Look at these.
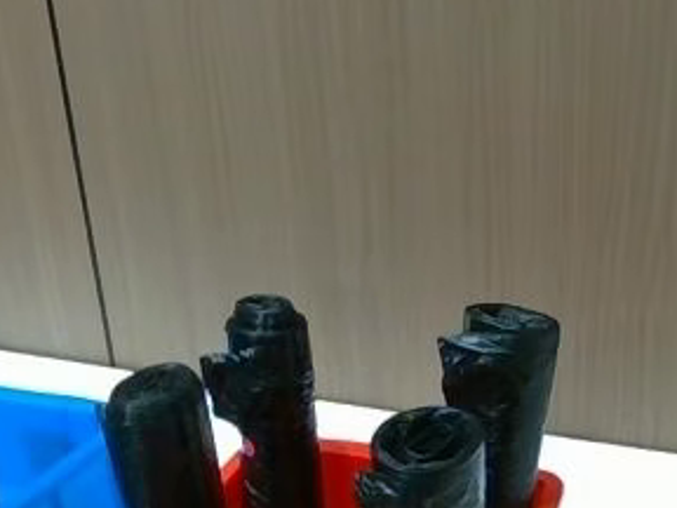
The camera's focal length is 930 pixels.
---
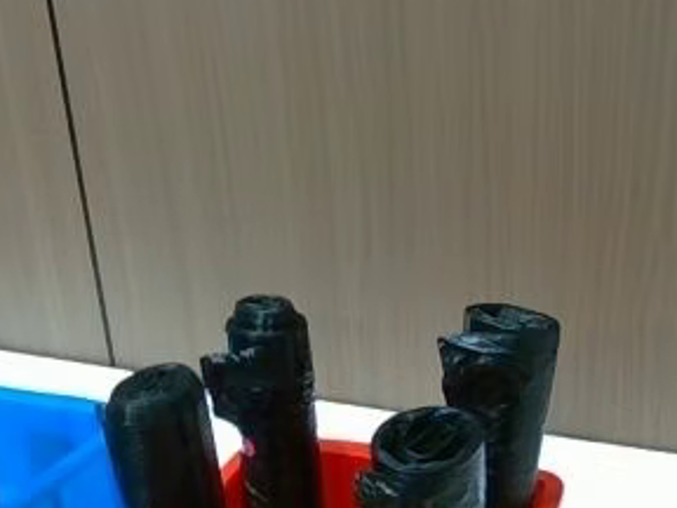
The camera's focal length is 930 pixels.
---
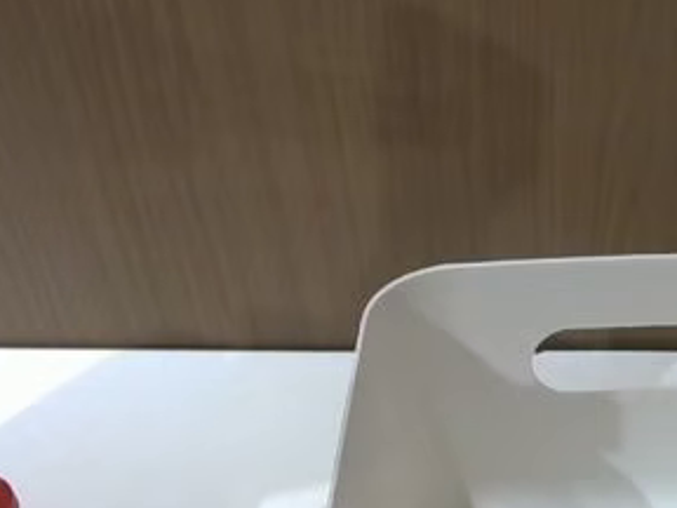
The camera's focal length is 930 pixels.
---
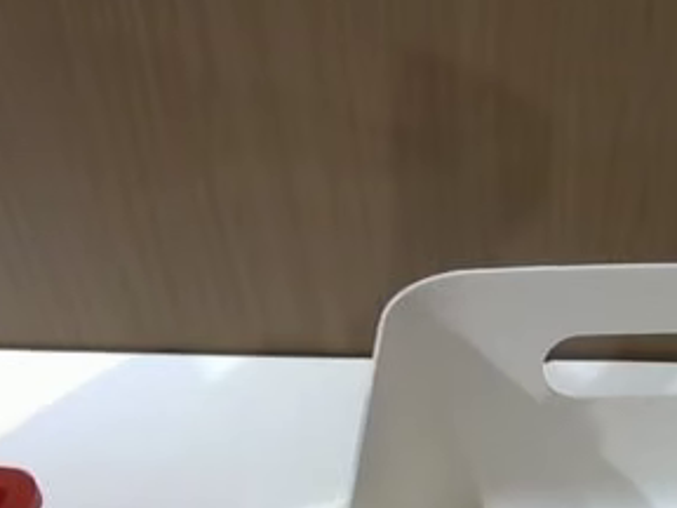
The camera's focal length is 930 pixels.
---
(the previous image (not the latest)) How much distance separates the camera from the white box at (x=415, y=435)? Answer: roughly 0.340 meters
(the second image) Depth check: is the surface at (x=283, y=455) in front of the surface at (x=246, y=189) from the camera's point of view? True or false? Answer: true
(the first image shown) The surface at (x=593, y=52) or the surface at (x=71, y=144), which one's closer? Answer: the surface at (x=593, y=52)
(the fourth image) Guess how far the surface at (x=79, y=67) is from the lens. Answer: roughly 0.433 meters
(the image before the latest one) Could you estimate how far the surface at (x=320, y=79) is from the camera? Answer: roughly 0.402 meters
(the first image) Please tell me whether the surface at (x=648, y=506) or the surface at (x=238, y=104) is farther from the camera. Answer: the surface at (x=238, y=104)
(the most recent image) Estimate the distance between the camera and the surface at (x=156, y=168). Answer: roughly 0.454 meters
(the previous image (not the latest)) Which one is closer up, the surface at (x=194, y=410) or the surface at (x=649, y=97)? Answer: the surface at (x=649, y=97)
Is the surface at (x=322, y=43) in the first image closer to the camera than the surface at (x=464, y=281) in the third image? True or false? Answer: false
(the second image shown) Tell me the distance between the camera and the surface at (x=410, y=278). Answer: roughly 0.647 meters
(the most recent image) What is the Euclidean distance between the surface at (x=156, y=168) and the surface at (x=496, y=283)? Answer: roughly 0.193 meters
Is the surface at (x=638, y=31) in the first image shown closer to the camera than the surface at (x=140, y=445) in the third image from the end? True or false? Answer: false
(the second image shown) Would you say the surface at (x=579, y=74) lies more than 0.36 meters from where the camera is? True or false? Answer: true
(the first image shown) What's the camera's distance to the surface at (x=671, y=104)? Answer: roughly 0.532 meters
